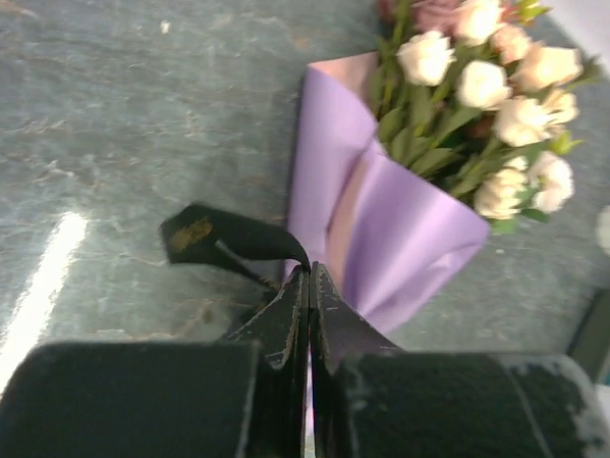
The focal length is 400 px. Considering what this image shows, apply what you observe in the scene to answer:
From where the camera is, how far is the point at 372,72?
42.1cm

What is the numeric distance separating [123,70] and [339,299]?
0.308 m

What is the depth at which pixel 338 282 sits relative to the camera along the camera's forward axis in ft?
1.024

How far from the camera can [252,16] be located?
1.226ft

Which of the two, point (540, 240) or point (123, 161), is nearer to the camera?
point (123, 161)

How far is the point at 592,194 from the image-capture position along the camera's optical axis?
589 mm

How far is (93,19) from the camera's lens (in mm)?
319

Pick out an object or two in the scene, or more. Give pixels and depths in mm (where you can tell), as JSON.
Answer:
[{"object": "lilac paper", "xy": [400, 234], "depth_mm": 309}, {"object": "flowers", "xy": [483, 82], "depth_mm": 338}, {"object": "black ribbon", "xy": [228, 239]}]

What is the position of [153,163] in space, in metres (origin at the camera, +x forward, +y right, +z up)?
(0.335, -0.127, 0.054)

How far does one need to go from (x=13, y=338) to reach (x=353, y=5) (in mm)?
433

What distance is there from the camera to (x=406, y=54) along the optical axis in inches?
13.15

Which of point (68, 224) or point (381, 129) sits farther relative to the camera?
point (381, 129)

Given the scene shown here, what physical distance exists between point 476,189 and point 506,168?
35mm

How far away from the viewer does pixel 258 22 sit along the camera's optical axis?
1.233 ft

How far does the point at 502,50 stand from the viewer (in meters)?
0.364

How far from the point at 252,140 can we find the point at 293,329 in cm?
30.2

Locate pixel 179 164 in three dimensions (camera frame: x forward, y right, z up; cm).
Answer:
(34.4, -10.7, 5.5)

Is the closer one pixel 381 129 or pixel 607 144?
pixel 381 129
